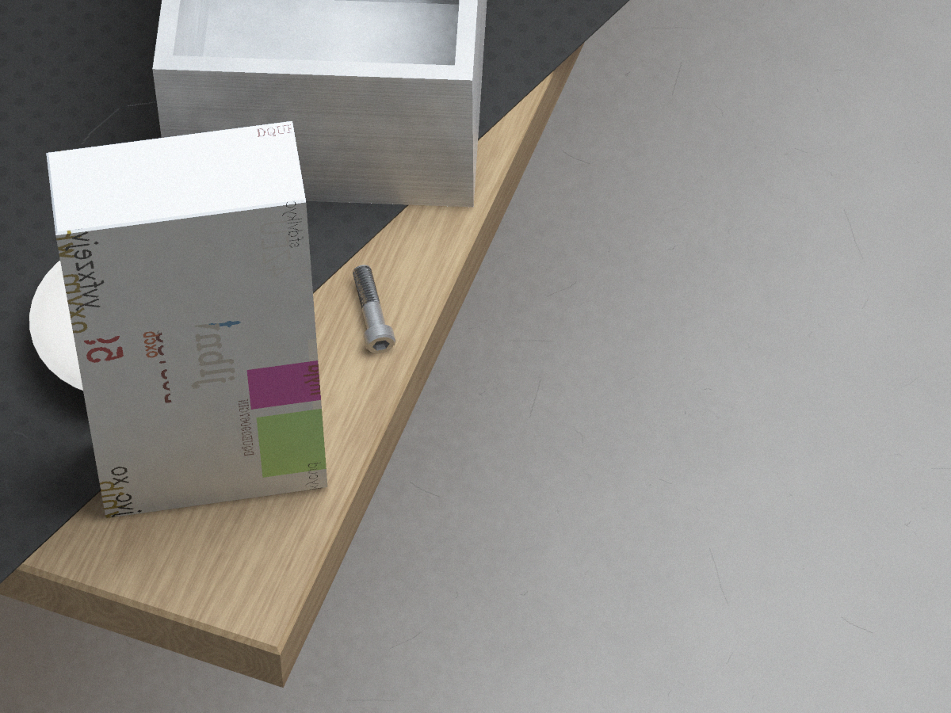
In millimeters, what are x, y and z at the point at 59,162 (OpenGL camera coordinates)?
(-146, 68, -1188)

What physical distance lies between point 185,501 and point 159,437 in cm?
4.6

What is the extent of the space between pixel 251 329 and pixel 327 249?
16.6cm

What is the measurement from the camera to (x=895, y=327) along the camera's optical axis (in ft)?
6.993

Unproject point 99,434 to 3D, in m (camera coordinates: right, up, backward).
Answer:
(-0.141, -0.029, -1.273)

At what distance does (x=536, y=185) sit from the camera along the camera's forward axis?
2.198 meters

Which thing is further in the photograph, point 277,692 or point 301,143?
point 277,692

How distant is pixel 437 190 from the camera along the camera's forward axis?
139.9 cm

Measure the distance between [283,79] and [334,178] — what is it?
0.065m

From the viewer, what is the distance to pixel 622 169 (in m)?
2.205

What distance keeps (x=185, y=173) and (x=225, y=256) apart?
0.033m

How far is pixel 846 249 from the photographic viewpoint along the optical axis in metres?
2.167

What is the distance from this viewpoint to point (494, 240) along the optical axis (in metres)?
2.173

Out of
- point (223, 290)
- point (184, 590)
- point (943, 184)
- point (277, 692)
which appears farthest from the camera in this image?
point (943, 184)

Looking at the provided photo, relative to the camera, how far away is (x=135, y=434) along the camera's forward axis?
1.276 metres

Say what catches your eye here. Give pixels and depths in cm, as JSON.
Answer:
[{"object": "box", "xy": [192, 315], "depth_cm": 122.1}]

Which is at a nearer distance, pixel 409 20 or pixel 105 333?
pixel 105 333

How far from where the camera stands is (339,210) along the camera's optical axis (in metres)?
1.407
